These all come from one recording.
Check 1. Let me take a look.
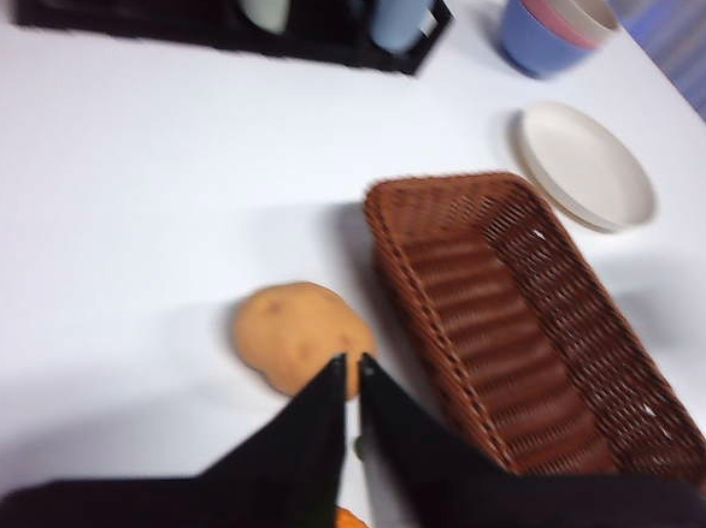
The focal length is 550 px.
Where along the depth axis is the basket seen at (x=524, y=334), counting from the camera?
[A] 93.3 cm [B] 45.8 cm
[B] 45.8 cm

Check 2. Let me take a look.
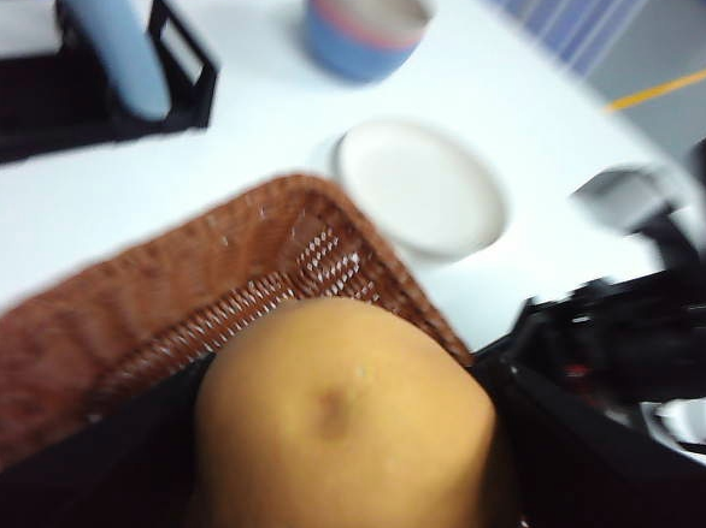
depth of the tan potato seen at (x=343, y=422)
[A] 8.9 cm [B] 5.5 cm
[A] 8.9 cm

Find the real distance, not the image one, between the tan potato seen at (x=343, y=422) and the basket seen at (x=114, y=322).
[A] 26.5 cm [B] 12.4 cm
[A] 26.5 cm

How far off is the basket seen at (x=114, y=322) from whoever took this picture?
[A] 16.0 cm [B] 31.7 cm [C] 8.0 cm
[B] 31.7 cm

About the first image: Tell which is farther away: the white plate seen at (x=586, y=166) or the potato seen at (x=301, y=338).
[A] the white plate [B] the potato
[A] the white plate

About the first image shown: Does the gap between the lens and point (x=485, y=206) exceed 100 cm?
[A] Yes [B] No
[B] No

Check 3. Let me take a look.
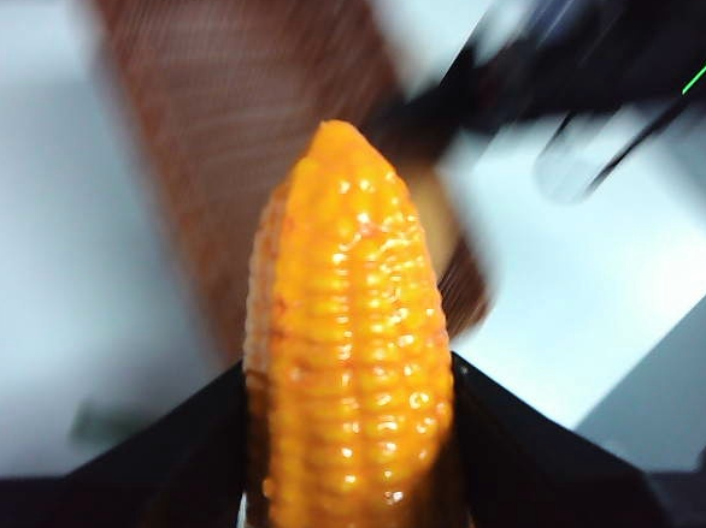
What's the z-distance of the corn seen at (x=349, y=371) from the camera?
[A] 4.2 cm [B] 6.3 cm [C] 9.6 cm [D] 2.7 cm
[C] 9.6 cm

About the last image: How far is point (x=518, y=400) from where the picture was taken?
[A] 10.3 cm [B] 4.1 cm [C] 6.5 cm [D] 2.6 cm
[A] 10.3 cm

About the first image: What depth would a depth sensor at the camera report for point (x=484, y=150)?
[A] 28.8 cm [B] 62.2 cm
[B] 62.2 cm

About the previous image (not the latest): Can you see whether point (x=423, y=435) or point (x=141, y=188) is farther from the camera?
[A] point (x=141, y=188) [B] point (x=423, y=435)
[A] point (x=141, y=188)

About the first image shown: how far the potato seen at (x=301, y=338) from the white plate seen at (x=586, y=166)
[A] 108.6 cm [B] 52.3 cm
[B] 52.3 cm

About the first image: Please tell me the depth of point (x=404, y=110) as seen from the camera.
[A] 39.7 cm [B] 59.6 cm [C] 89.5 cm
[B] 59.6 cm

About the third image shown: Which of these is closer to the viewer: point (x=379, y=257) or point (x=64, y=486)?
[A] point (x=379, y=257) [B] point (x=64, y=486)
[B] point (x=64, y=486)

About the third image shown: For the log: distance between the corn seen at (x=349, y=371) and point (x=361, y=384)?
0.3 cm.

